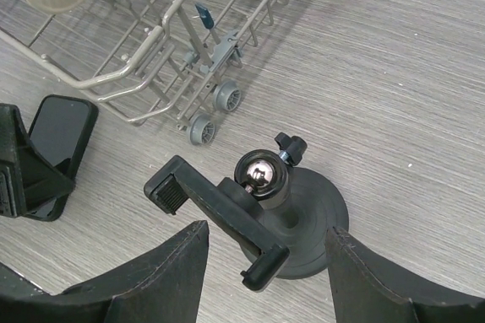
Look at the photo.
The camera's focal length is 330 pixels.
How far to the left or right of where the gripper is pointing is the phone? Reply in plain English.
To be in line with the phone, the fingertips should slide 24.4 cm left.
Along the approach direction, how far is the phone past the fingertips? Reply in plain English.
Along the tool axis, the phone sits beyond the tool tip by 23.8 cm.
